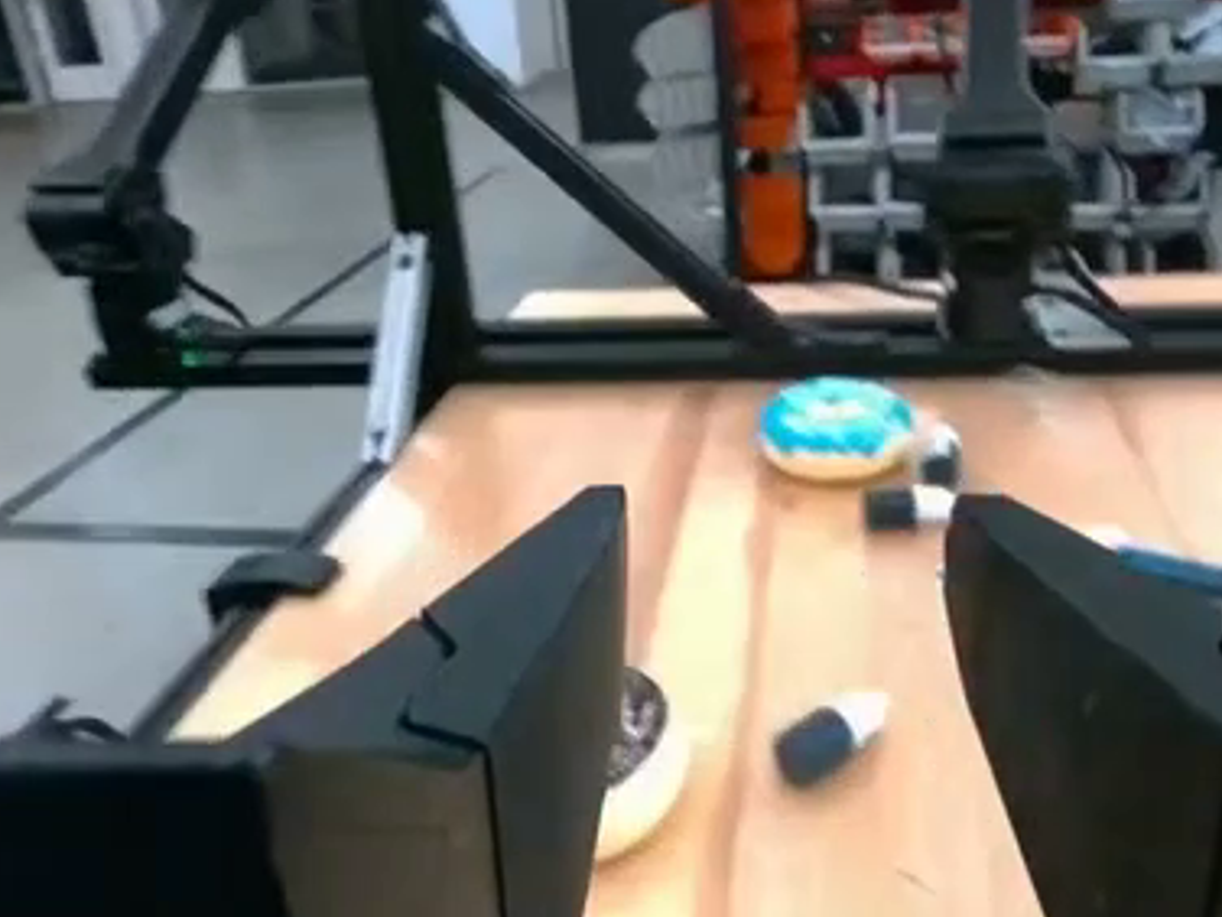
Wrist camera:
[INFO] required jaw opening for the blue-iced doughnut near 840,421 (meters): 0.079
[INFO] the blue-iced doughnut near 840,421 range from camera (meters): 0.564
